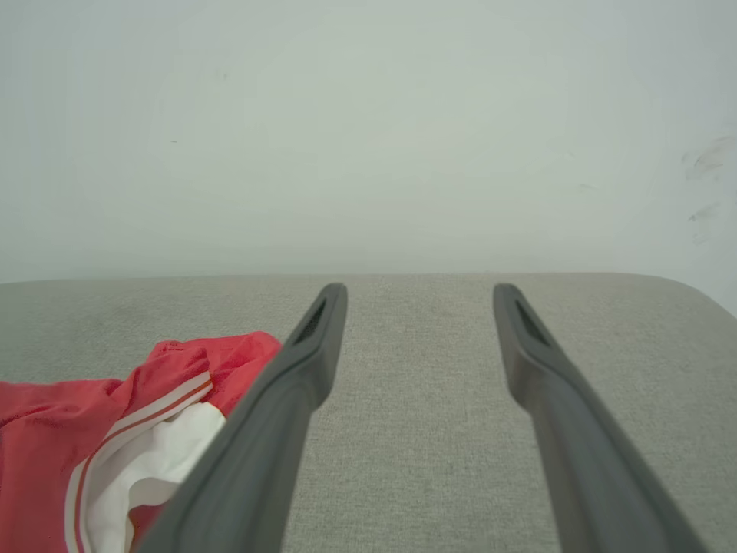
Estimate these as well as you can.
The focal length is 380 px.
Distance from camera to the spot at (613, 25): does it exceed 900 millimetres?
No.
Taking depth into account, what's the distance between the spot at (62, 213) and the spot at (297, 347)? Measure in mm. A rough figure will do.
841
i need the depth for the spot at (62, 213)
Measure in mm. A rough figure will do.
725
